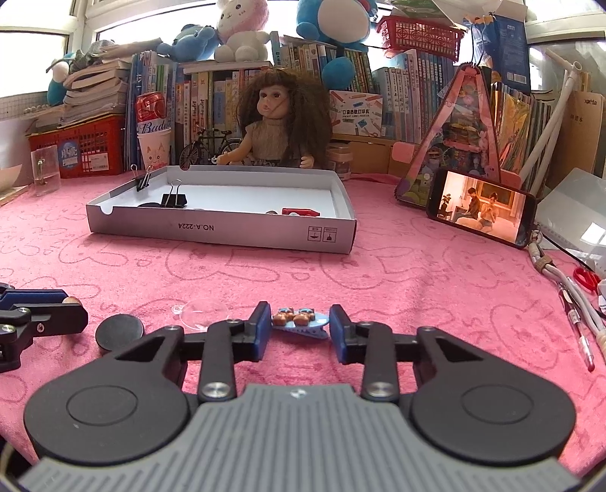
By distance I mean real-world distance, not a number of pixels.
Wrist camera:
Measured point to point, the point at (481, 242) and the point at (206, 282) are 33.5 cm apart.
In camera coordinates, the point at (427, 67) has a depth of 52.4 cm.
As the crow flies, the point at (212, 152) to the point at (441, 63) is 59.5 cm.
